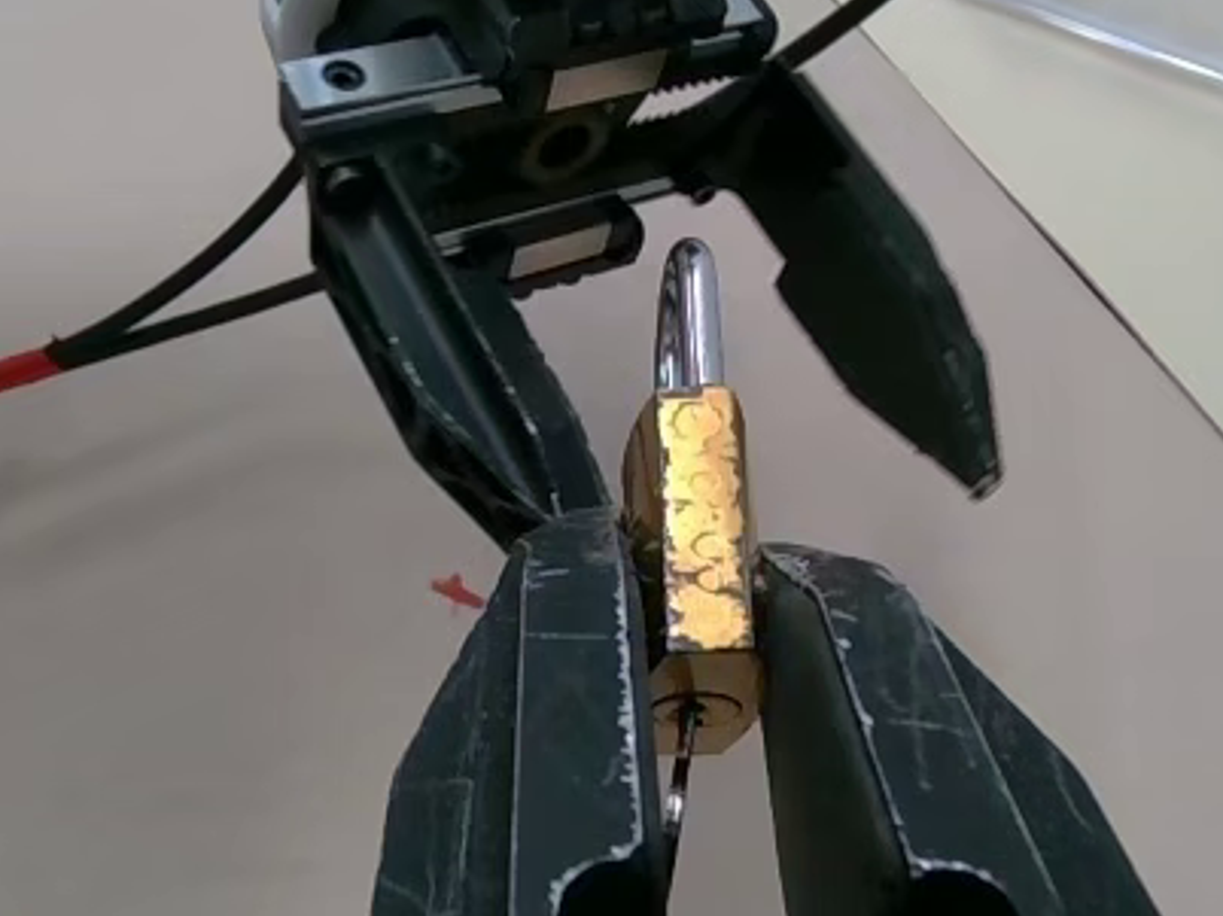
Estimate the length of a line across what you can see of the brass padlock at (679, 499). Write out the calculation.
Actual span ≈ 1.1 cm
Opposite edges: (626, 504), (747, 493)
Span in the image = sqrt((747 - 626)^2 + (504 - 493)^2) = 121 px
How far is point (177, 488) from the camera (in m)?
0.290
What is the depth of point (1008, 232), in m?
0.375
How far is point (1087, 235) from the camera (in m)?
0.373
